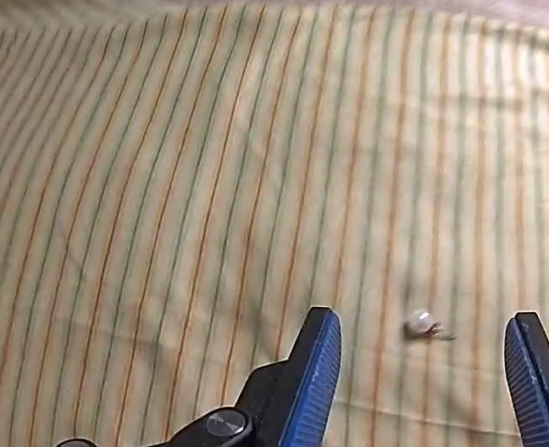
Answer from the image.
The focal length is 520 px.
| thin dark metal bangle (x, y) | not in this picture |
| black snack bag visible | no |
